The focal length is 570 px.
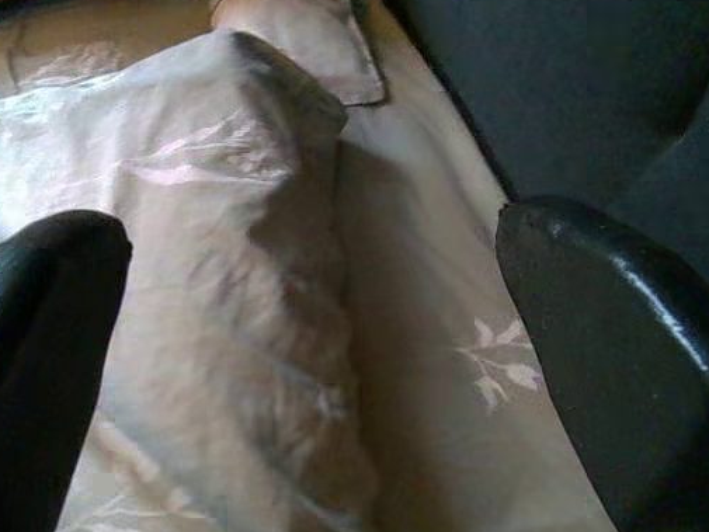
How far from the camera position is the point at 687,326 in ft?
0.21

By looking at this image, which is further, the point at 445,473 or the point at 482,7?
the point at 482,7

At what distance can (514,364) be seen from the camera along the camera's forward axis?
40.4 centimetres

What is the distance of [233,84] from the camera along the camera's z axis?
426 mm

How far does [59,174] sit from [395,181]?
286 mm

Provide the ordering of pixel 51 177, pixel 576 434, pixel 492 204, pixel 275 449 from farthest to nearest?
pixel 492 204
pixel 51 177
pixel 275 449
pixel 576 434

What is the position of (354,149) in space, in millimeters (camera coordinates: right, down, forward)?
(-1, -114, 561)

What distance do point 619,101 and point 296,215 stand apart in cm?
19.9

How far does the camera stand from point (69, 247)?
0.237ft

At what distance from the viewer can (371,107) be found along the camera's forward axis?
603mm

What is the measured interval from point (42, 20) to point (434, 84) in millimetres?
584

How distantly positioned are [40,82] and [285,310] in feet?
1.99

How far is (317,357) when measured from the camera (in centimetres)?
30.3

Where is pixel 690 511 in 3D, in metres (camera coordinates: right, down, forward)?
(0.036, 0.027, 0.063)

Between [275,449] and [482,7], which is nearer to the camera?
[275,449]

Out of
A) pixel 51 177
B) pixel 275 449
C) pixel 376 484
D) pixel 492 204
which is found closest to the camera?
pixel 275 449

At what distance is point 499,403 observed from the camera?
1.262ft

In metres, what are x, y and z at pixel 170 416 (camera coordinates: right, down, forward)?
(-0.085, 0.069, 0.252)

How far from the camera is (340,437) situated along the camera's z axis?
0.28m

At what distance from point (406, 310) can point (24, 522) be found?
1.251ft

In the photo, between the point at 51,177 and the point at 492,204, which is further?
the point at 492,204

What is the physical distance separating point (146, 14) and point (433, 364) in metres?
0.65

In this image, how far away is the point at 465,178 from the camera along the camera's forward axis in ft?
1.73
